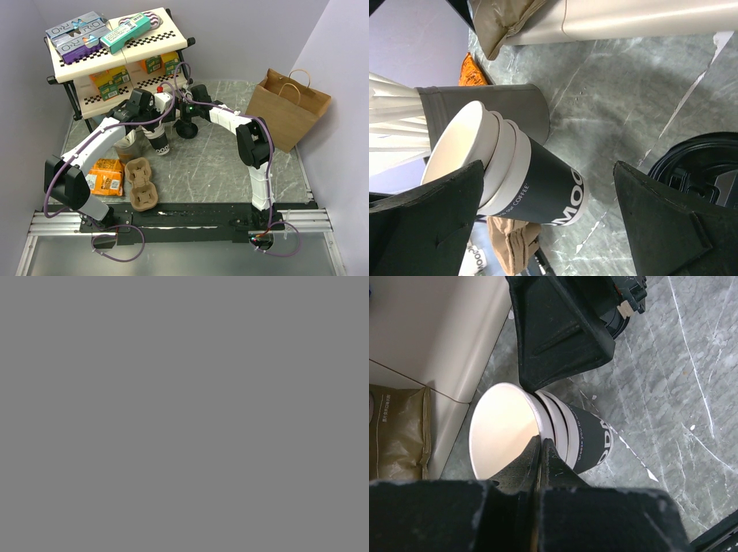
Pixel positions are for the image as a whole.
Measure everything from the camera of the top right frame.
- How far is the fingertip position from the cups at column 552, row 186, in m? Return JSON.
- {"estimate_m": 0.053}
